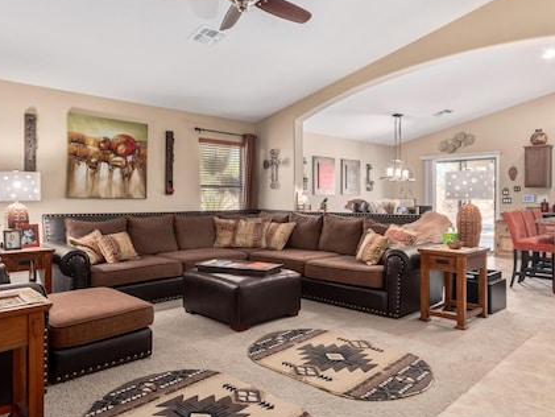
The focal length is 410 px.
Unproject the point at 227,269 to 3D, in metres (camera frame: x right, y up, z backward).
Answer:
(-0.47, -0.58, -3.93)

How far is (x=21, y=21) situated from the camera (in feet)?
11.5

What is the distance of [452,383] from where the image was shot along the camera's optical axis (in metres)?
2.57

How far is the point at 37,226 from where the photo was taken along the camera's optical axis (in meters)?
4.25

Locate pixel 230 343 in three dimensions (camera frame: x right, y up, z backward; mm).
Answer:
(-367, -1050, -3250)

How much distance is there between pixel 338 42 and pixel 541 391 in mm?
3890

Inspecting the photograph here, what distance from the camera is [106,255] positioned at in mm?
4402

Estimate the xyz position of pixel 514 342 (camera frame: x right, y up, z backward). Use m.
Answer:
(1.89, -1.06, -3.29)

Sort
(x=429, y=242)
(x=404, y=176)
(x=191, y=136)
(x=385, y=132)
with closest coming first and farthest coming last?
(x=429, y=242) < (x=191, y=136) < (x=404, y=176) < (x=385, y=132)

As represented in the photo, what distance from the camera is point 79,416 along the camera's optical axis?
7.21ft

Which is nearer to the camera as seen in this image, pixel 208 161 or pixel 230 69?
pixel 230 69

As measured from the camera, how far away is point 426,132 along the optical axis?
9.40 meters

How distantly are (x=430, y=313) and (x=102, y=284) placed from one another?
3154 millimetres

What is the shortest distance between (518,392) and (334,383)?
1080 mm

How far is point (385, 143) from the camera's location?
1015 centimetres

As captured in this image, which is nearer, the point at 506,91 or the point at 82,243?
the point at 82,243

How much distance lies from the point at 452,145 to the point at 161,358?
808 cm

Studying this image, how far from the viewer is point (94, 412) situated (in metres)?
2.23

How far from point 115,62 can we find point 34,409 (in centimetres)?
366

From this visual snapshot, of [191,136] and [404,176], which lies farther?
[404,176]

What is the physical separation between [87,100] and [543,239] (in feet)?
19.9

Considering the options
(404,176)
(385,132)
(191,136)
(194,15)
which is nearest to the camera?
(194,15)

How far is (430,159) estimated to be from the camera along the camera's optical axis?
950 cm
